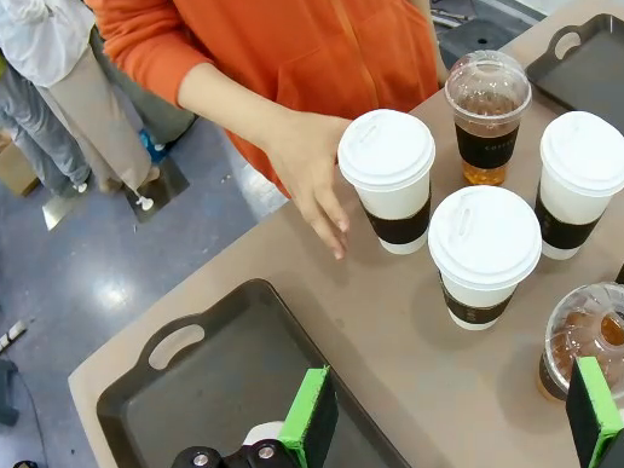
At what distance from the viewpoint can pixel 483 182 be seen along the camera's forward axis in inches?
19.71

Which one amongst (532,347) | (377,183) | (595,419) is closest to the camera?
(595,419)

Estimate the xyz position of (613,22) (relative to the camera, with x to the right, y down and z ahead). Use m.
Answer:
(0.538, -0.390, 0.593)

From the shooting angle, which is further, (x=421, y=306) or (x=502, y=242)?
(x=421, y=306)

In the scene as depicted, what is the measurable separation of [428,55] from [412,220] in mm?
370

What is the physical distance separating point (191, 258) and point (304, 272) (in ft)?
4.228

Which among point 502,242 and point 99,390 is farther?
point 99,390

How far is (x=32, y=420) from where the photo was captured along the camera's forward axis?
1.583m

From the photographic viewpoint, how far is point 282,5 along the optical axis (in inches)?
18.81

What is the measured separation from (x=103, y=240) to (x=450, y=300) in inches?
75.90

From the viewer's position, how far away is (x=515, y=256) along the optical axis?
0.991ft

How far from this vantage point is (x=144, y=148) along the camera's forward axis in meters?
1.928

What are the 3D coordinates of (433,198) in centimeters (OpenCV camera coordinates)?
(15.2, -4.5, 53.7)

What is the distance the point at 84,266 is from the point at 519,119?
6.616 feet

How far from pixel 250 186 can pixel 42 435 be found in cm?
145.1

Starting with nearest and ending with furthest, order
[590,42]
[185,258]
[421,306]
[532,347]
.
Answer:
[532,347], [421,306], [590,42], [185,258]

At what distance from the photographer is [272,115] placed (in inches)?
18.67

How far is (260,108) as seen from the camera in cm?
47.9

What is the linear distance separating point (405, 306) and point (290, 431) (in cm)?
38.9

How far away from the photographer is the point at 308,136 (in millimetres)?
462

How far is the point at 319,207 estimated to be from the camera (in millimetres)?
467

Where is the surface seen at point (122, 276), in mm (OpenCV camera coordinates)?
(-834, 182, 1807)

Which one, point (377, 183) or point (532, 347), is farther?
point (532, 347)
